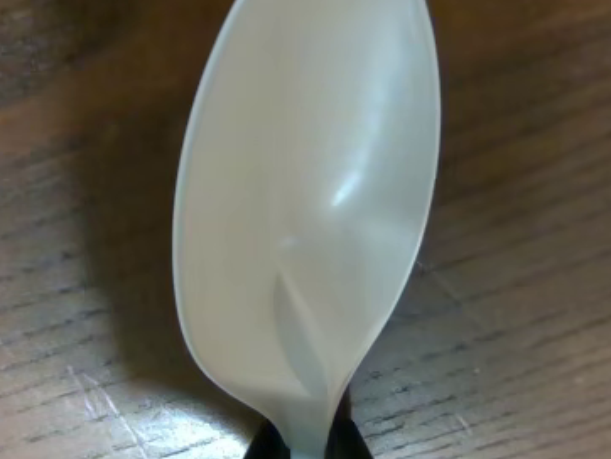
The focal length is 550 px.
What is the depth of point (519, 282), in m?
0.086
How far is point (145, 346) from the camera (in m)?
0.089
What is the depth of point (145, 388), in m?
0.092
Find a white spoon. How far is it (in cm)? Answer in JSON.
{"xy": [306, 181], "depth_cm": 7.6}
